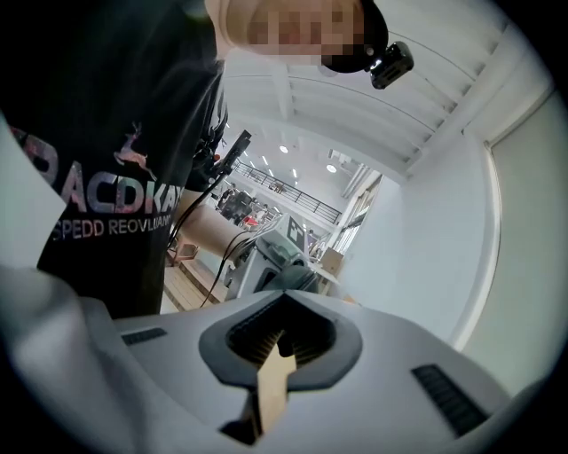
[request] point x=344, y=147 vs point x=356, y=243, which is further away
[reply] point x=356, y=243
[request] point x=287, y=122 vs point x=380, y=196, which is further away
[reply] point x=380, y=196
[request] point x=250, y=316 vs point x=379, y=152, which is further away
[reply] point x=379, y=152
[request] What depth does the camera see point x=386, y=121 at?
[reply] 1.07 metres
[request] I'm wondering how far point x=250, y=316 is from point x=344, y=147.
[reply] 2.04 metres
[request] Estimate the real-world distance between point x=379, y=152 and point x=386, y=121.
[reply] 0.43 metres
